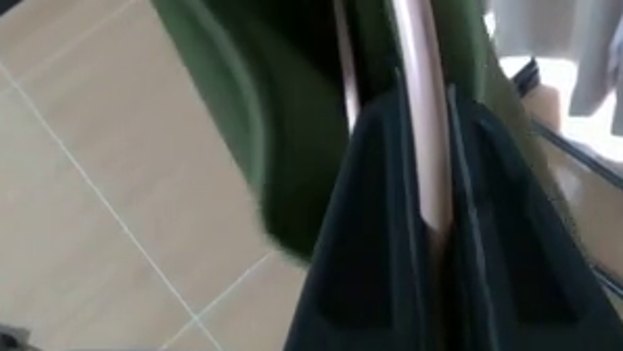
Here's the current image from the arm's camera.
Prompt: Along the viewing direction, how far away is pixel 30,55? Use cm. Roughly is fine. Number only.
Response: 183

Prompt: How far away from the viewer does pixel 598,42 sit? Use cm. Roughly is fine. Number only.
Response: 106

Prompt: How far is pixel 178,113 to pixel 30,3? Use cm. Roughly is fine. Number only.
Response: 69

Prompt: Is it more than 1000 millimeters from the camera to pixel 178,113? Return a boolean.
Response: true

